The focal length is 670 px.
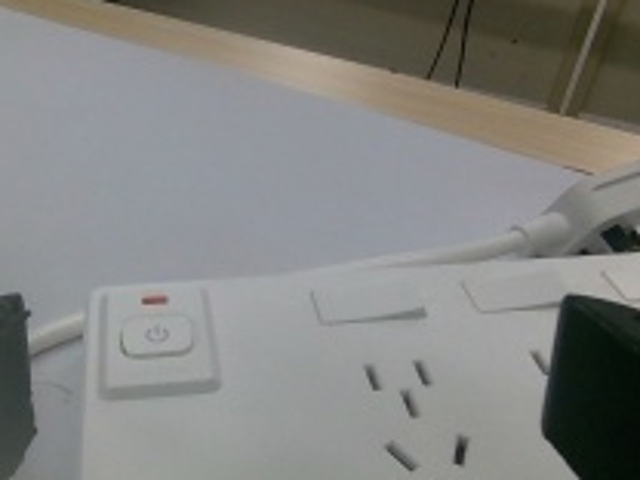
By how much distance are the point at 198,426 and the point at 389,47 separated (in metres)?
1.380

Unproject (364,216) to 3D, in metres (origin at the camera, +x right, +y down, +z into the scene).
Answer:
(0.016, -0.009, 0.264)

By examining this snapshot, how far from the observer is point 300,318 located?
0.178m

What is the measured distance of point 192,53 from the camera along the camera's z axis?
1.404 ft

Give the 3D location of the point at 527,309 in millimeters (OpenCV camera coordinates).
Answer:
(56, 19, 191)

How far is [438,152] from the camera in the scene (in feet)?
1.020

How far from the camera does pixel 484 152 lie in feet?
1.034

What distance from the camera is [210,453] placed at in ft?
0.461

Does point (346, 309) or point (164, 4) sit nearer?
point (346, 309)

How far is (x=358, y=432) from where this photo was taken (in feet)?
0.493

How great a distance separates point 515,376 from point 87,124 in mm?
222

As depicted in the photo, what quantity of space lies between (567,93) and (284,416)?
4.438 feet

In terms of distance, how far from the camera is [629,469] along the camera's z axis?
8.7 cm

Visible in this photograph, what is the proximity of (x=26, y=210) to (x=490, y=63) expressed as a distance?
128.6 cm

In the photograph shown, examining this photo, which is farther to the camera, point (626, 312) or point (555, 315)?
point (555, 315)

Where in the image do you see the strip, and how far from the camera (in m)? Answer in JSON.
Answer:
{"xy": [500, 429], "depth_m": 0.156}

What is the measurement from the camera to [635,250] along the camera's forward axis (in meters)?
0.233

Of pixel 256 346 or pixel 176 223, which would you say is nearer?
pixel 256 346
